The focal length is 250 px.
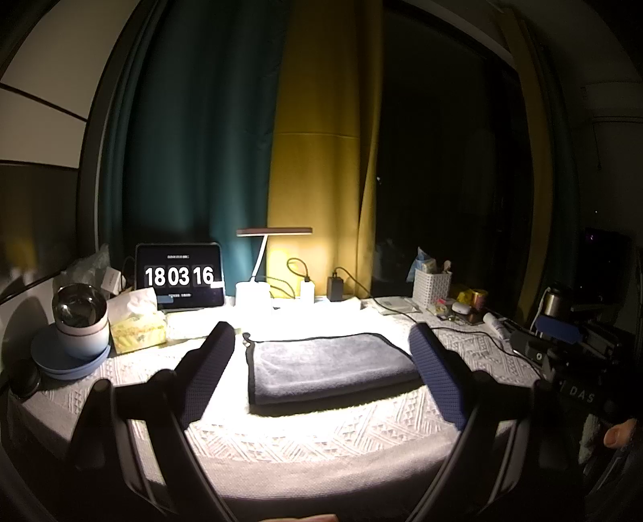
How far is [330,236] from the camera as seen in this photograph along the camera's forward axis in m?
0.702

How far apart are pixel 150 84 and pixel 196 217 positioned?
1.522ft

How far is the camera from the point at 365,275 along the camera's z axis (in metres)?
0.770

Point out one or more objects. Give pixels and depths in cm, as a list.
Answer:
- desk lamp [257, 289]: 62.9 cm
- tablet clock [180, 277]: 57.1 cm
- tissue box [137, 321]: 36.7 cm
- white patterned tablecloth [322, 438]: 26.1 cm

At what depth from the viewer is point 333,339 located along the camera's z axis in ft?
1.727

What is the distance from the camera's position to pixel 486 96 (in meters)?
0.843

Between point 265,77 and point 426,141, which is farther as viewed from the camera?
point 426,141

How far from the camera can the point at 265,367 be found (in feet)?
1.274

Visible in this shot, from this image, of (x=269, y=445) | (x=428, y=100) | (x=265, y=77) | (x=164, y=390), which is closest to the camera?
(x=164, y=390)

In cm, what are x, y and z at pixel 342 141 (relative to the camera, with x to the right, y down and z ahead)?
(6.2, -32.2, 61.8)

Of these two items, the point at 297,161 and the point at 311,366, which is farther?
the point at 297,161

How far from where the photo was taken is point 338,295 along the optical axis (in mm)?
700

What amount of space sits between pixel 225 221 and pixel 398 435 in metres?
0.630

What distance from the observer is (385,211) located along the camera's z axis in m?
0.764

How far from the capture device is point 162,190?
0.576m

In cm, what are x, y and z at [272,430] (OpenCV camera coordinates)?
(-6.3, 22.8, 26.7)

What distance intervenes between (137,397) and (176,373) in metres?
0.018

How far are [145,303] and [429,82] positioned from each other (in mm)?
1195
